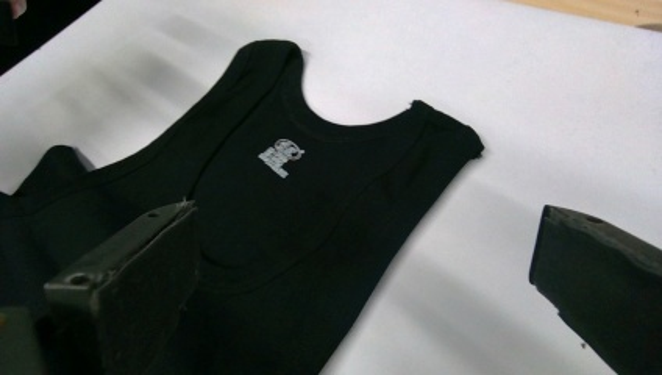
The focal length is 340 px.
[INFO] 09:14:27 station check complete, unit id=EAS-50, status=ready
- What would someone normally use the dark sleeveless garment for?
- It is worn on the upper body, either by itself or as an underlayer.
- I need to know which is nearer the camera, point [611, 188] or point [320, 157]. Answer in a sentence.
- When point [611, 188] and point [320, 157] are compared by distance to the camera, the closer is point [611, 188].
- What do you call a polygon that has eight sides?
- A polygon with eight sides is called an octagon.
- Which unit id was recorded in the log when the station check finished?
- The recorded unit id was EAS-50.
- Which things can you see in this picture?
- black tank top, white surface, two dark gripper fingers
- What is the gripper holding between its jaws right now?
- nothing
